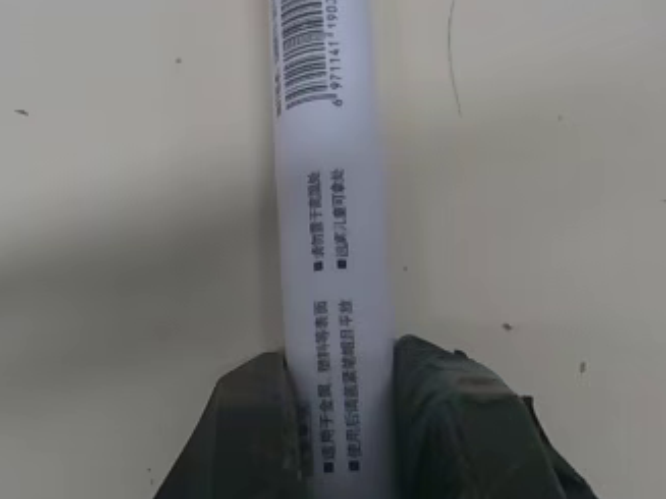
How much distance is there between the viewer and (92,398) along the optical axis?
3.96 inches

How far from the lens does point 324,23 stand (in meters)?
0.107

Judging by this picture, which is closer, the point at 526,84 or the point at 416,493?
the point at 416,493

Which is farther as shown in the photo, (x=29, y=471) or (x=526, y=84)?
(x=526, y=84)

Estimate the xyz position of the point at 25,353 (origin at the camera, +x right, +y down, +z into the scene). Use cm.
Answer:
(-4.0, 1.4, 10.3)

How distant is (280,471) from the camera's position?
0.228 feet

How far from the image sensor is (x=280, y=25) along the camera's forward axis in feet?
0.360

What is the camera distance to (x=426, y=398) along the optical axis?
8.3cm

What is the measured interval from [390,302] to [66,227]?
45 mm

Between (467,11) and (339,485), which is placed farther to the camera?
(467,11)

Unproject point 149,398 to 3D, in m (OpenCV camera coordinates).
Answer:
(-0.023, 0.019, 0.100)

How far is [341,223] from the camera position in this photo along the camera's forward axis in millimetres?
99

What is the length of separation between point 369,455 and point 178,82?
0.197 feet

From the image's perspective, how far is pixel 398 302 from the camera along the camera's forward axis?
0.347 ft

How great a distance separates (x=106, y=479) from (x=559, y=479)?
0.180 feet

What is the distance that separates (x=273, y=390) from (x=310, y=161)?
0.032m

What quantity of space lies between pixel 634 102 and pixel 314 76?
49 millimetres

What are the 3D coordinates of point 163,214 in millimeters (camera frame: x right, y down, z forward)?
(-23, -5, 109)

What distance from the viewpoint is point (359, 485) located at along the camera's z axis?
89 millimetres

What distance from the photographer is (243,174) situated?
11.2 cm

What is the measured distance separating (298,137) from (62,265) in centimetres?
3.6
